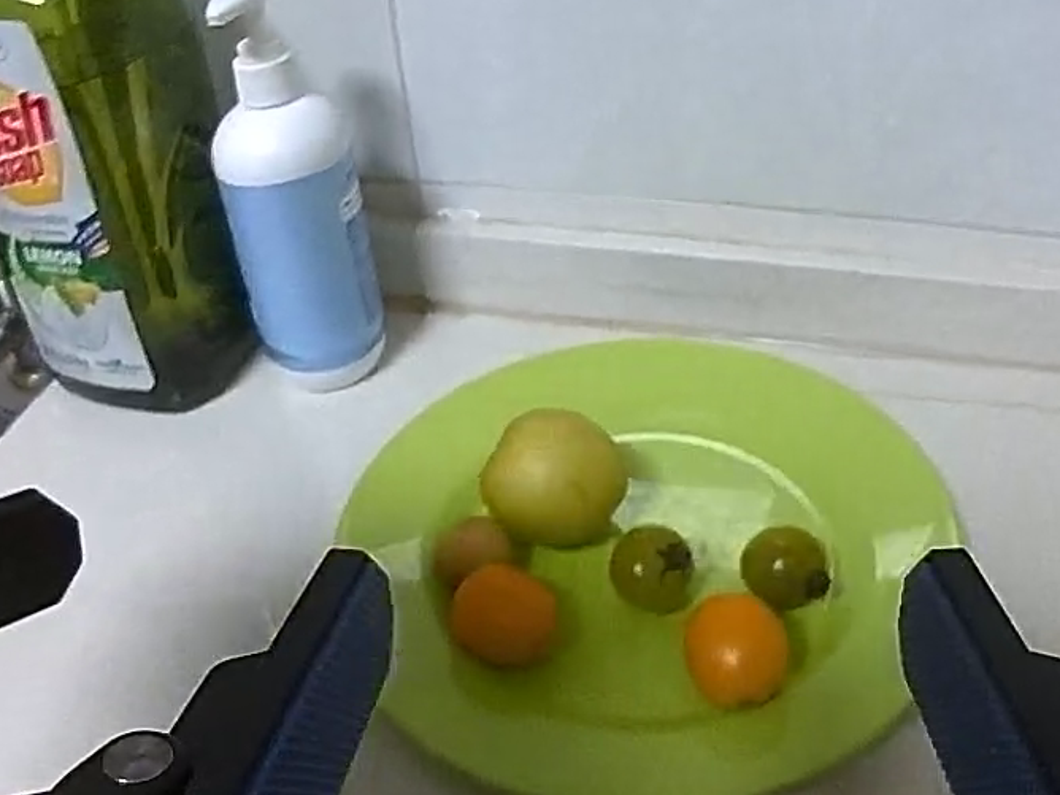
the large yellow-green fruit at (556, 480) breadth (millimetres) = 46
